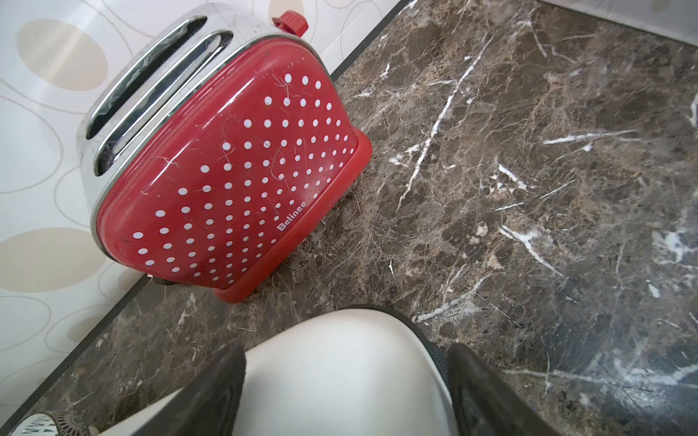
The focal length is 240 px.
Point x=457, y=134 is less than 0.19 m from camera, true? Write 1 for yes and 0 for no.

0

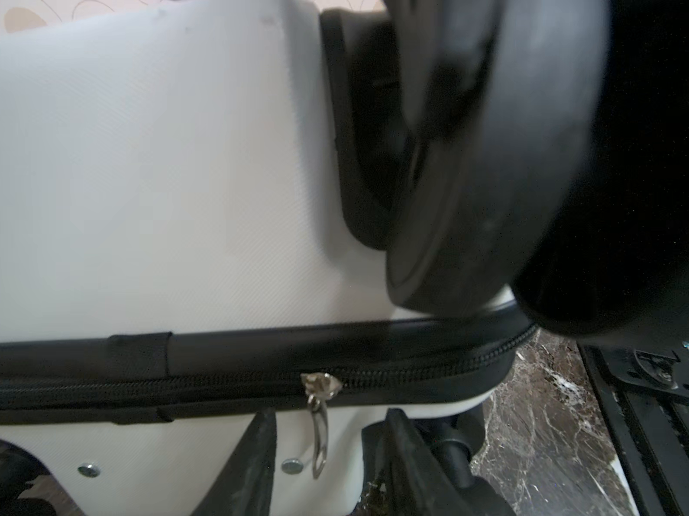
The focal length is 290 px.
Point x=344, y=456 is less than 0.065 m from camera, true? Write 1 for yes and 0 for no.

0

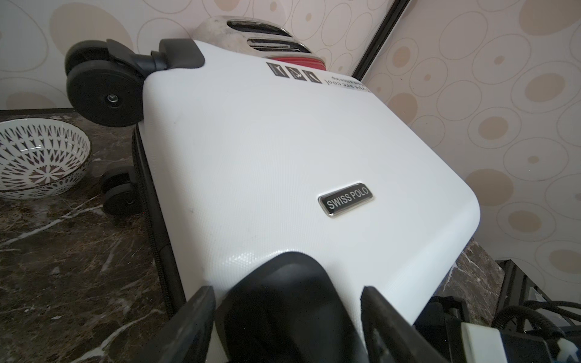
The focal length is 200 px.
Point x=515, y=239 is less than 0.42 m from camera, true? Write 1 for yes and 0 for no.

0

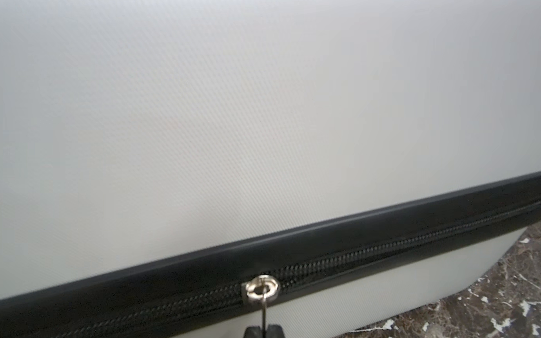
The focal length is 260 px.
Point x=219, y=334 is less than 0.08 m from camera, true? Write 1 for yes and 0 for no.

0

